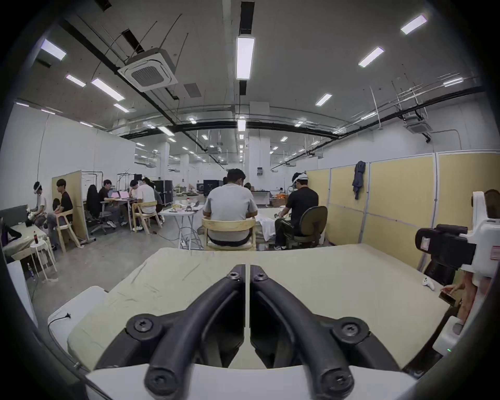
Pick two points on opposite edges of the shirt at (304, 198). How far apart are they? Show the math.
Physical span ≈ 41.4 cm
Opposite edges: (291, 214), (312, 190)
Span in the image = √((312 - 291)² + (214 - 190)²) = 32 px
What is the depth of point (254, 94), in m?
5.681
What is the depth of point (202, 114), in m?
5.915
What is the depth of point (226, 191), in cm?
146.5
